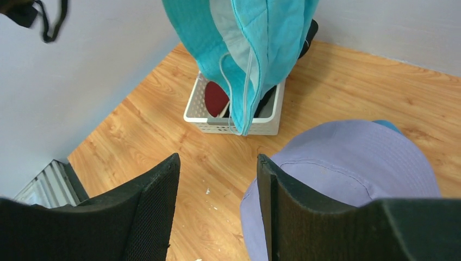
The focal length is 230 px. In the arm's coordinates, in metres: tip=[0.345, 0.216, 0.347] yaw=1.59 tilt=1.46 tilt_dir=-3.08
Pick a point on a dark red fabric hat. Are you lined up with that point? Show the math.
Dark red fabric hat: at (216, 98)
Going straight down, the gripper lands at: (285, 238)
Gap right in the image ≈ -0.113 m
Gap up in the image ≈ 0.295 m
Image right, in the arm's axes = (cos(yaw), sin(yaw)) = (cos(1.59), sin(1.59)) = (-0.019, 1.000)
Image up, in the arm's axes = (-sin(yaw), cos(yaw)) = (-1.000, -0.019)
Move = gap right × image right + gap up × image up = -0.113 × (-0.019, 1.000) + 0.295 × (-1.000, -0.019) = (-0.293, -0.119) m
Target = tip + move = (0.345, 0.216) + (-0.293, -0.119) = (0.052, 0.097) m
Length of the move = √((-0.293)² + (-0.119)²) = 0.316 m
Lined up (within 0.02 m)? 0.316 ≥ 0.02, so no
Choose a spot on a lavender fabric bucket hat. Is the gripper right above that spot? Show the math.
Lavender fabric bucket hat: at (348, 163)
Going straight down, the gripper lands at: (285, 238)
Gap right in the image ≈ 0.089 m
Gap up in the image ≈ 0.024 m
Image right, in the arm's axes = (cos(yaw), sin(yaw)) = (cos(1.59), sin(1.59)) = (-0.019, 1.000)
Image up, in the arm's axes = (-sin(yaw), cos(yaw)) = (-1.000, -0.019)
Move = gap right × image right + gap up × image up = 0.089 × (-0.019, 1.000) + 0.024 × (-1.000, -0.019) = (-0.026, 0.089) m
Target = tip + move = (0.345, 0.216) + (-0.026, 0.089) = (0.319, 0.305) m
Length of the move = √((-0.026)² + 0.089²) = 0.093 m
Lined up (within 0.02 m)? 0.093 ≥ 0.02, so no
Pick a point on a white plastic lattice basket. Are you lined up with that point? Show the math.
White plastic lattice basket: at (265, 128)
Going straight down, the gripper lands at: (285, 238)
Gap right in the image ≈ -0.010 m
Gap up in the image ≈ 0.206 m
Image right, in the arm's axes = (cos(yaw), sin(yaw)) = (cos(1.59), sin(1.59)) = (-0.019, 1.000)
Image up, in the arm's axes = (-sin(yaw), cos(yaw)) = (-1.000, -0.019)
Move = gap right × image right + gap up × image up = -0.010 × (-0.019, 1.000) + 0.206 × (-1.000, -0.019) = (-0.206, -0.014) m
Target = tip + move = (0.345, 0.216) + (-0.206, -0.014) = (0.139, 0.202) m
Length of the move = √((-0.206)² + (-0.014)²) = 0.206 m
Lined up (within 0.02 m)? 0.206 ≥ 0.02, so no
